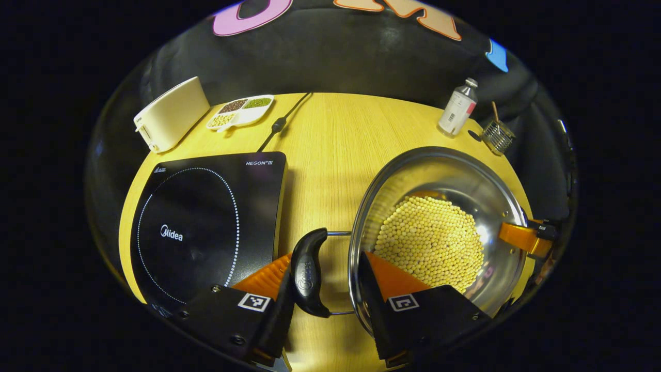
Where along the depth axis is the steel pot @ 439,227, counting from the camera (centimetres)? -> That's 17.7 centimetres.
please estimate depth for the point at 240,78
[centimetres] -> I'd estimate 30.4 centimetres.
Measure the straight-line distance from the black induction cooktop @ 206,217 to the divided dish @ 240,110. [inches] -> I get 12.0 inches.
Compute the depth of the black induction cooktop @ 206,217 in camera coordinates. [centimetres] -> Approximately 13.9 centimetres.
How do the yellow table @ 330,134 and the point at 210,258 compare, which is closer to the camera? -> I'd say the point at 210,258.
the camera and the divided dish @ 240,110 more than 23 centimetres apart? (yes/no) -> Yes
